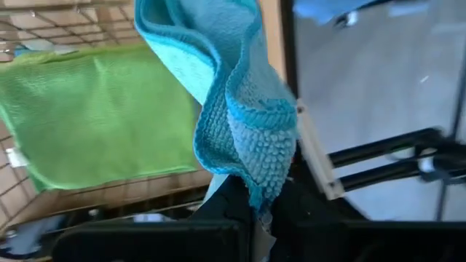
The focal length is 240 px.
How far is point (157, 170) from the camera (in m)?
0.315
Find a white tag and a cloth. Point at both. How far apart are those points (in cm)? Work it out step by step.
White tag: pixel (18, 161), depth: about 26.9 cm
Cloth: pixel (97, 116), depth: about 27.6 cm
Gap across the image: about 10.2 cm
Depth gap = 27.6 - 26.9 = 0.7 cm
Straight-line distance = sqrt(gap across the image^2 + depth gap^2) = sqrt(10.2^2 + 0.7^2) = 10.2 cm
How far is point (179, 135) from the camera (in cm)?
30.5
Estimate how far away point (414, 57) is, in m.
1.019
